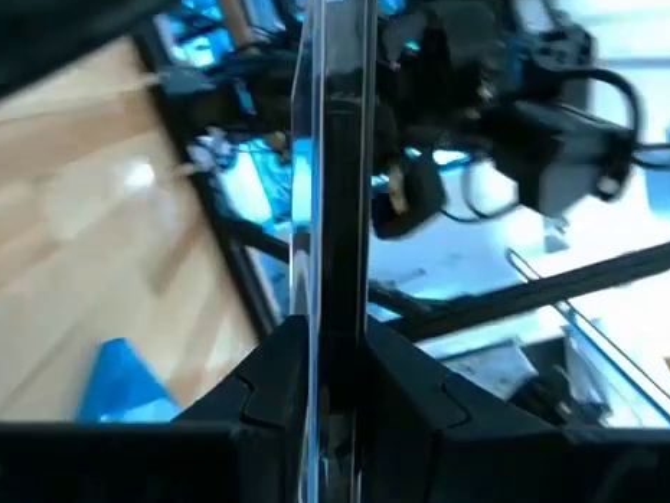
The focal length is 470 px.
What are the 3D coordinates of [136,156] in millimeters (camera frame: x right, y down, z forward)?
(-188, -90, 425)

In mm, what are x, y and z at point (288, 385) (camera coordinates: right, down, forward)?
(-7, 20, 70)

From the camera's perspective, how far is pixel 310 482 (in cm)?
8.7

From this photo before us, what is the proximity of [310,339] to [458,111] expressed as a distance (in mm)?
267

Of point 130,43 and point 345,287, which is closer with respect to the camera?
point 345,287

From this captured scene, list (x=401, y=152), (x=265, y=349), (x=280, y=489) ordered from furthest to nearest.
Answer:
1. (x=401, y=152)
2. (x=265, y=349)
3. (x=280, y=489)

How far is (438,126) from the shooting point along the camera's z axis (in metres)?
0.329

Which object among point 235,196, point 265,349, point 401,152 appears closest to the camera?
point 265,349

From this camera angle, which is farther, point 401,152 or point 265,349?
point 401,152

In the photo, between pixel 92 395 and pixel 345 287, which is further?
pixel 92 395

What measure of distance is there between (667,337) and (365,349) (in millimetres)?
3770

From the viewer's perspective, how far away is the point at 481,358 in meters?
3.148

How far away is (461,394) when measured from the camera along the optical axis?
2.71 inches

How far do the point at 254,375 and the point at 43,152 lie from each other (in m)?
0.288

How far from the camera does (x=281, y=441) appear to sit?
57 mm

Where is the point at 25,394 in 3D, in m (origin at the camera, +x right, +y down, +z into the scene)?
(-0.152, 0.070, 0.213)

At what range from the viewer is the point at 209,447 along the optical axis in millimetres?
34

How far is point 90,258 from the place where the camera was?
11.96 inches

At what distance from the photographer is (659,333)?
126.77 inches

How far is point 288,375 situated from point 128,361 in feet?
0.865

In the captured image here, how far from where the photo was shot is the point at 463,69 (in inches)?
11.99

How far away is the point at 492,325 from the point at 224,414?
2.097 feet

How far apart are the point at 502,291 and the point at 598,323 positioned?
11.530ft
